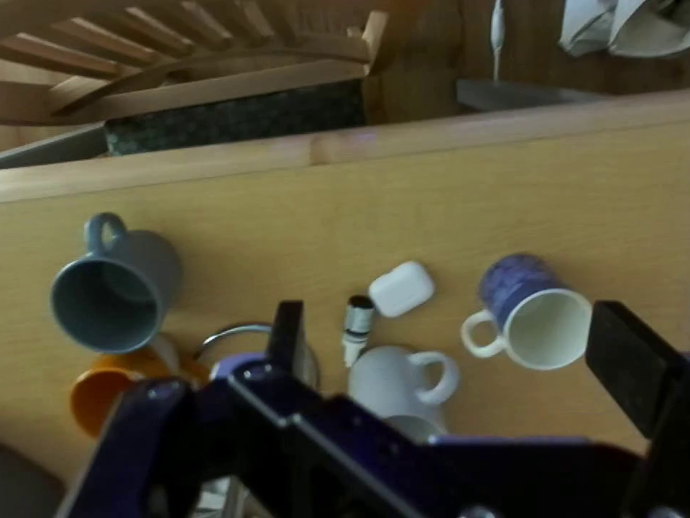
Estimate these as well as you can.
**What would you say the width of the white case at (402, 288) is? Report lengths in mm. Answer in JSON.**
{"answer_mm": 44}

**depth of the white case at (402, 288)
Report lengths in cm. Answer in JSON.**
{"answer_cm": 51.7}

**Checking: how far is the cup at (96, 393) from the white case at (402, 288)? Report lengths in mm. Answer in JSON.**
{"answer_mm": 310}

